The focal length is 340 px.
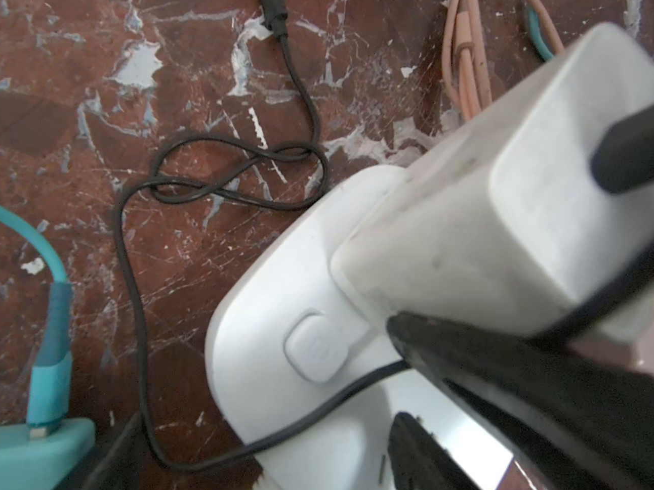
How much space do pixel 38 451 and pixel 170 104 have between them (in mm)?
111

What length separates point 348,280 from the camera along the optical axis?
97mm

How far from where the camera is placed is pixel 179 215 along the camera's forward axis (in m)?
0.118

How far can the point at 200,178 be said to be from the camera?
4.85 inches

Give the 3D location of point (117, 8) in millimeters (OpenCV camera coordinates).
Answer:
(-81, -86, 118)

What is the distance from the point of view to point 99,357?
0.102 meters

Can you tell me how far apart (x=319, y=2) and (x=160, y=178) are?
106 mm

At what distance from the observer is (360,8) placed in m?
0.163

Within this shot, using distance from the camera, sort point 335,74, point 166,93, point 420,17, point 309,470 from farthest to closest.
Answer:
point 420,17
point 335,74
point 166,93
point 309,470

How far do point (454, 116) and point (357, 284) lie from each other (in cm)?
11.7

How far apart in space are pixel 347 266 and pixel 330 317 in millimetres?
17

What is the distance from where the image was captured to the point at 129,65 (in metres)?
0.118

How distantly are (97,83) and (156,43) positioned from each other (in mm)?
28

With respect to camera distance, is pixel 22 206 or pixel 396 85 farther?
pixel 396 85

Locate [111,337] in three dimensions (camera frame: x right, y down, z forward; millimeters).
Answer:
(-73, 29, 104)

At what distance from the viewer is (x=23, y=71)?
0.337 ft

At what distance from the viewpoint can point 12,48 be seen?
0.102m

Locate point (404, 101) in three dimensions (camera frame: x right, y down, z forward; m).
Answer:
(0.034, -0.062, 0.165)

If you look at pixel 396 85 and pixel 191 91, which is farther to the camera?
pixel 396 85

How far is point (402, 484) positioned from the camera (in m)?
0.091

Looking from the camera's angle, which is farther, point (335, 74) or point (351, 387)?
point (335, 74)

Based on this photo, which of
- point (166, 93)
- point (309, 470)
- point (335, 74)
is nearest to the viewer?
point (309, 470)

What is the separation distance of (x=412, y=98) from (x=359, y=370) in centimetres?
12.1
